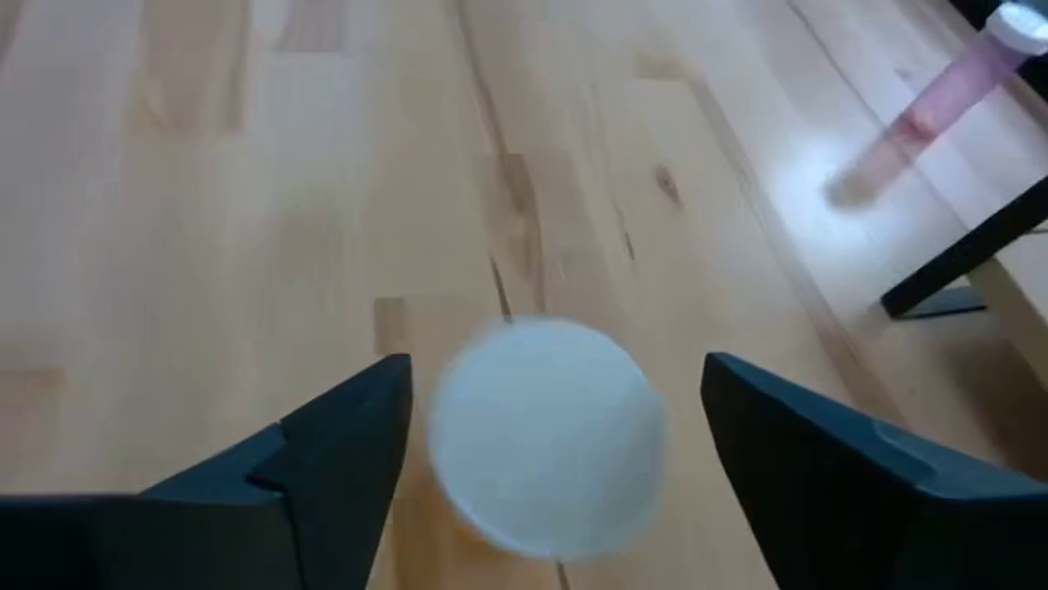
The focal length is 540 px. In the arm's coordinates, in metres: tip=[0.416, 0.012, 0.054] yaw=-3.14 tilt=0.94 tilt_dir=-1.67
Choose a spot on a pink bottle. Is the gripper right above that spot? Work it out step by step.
Pink bottle: at (1009, 40)
Spot straight below the gripper: (528, 467)
Error right in the image ≈ 0.209 m
Error up in the image ≈ 0.182 m
Image right, in the arm's axes = (cos(yaw), sin(yaw)) = (cos(-3.14), sin(-3.14)) = (-1.000, -0.002)
Image up, in the arm's axes = (-sin(yaw), cos(yaw)) = (0.002, -1.000)
Move = error right × image right + error up × image up = 0.209 × (-1.000, -0.002) + 0.182 × (0.002, -1.000) = (-0.209, -0.182) m
Goal = tip + move = (0.416, 0.012) + (-0.209, -0.182) = (0.207, -0.170) m
Distance to move = √((-0.209)² + (-0.182)²) = 0.277 m
Lined up (within 0.02 m)? 0.277 ≥ 0.02, so no
